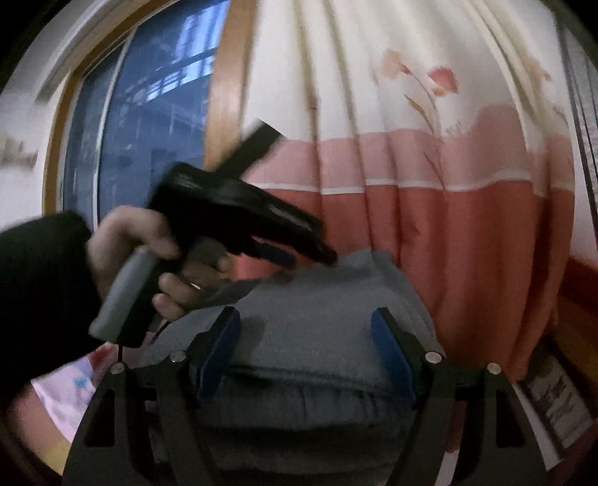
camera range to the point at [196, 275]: 16.5cm
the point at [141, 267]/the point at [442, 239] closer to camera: The point at [141, 267]
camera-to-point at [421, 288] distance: 23.7cm
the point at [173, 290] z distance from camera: 15.0cm
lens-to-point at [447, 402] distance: 4.9cm
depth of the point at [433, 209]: 22.6cm
